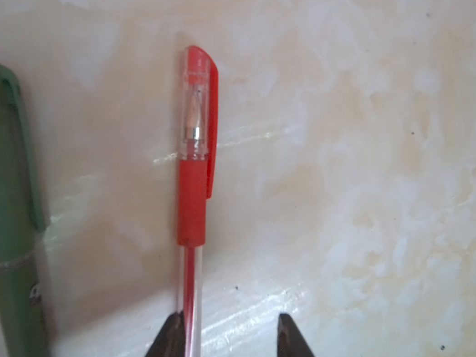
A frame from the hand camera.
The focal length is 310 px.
Picture a shutter sliding up over the image from the bottom. Which gets covered first: the red pen at (x=192, y=263) or the red cap at (x=200, y=108)?
Answer:
the red pen
Horizontally speaking, is the green pen at (x=7, y=263) between the red pen at (x=192, y=263) and the left edge of the image?
Answer:
yes
Would pushing the red cap at (x=200, y=108) to the right, as seen from the camera, move it toward the green pen at (x=7, y=263)?
Answer:
no
